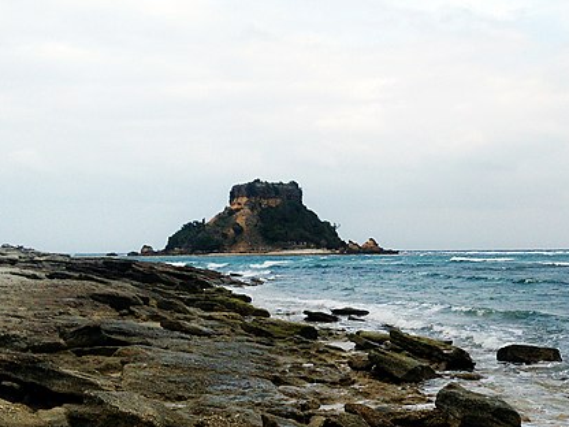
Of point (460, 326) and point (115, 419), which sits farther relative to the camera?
point (460, 326)

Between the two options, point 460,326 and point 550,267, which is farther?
point 550,267

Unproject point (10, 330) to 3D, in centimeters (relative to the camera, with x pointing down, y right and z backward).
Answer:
(176, -397, -1015)

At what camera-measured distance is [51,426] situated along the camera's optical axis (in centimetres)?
659

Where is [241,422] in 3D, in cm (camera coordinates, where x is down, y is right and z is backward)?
(236, -47, -728)

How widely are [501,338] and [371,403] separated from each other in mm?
8684

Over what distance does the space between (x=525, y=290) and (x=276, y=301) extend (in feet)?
43.8

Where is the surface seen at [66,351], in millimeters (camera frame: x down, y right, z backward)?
(2201, -3383, -10705)

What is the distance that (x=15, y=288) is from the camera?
15288 millimetres

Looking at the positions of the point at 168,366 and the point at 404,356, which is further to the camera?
the point at 404,356

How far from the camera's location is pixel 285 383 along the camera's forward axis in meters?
11.0

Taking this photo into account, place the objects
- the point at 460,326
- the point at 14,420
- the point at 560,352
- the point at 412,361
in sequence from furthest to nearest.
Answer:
the point at 460,326 > the point at 560,352 > the point at 412,361 > the point at 14,420

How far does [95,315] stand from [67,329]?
11.3 feet

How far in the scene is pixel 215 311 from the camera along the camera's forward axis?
767 inches

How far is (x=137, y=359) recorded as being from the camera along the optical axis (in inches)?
414

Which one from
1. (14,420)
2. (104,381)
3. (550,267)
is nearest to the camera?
(14,420)

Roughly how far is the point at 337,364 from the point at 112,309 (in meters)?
5.65

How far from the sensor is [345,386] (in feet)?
38.2

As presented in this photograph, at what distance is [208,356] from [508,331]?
36.1ft

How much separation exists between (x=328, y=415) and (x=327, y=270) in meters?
58.7

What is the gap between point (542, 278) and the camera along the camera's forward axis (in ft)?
138

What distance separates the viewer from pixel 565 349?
51.1 ft

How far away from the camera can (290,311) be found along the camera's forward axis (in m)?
26.2
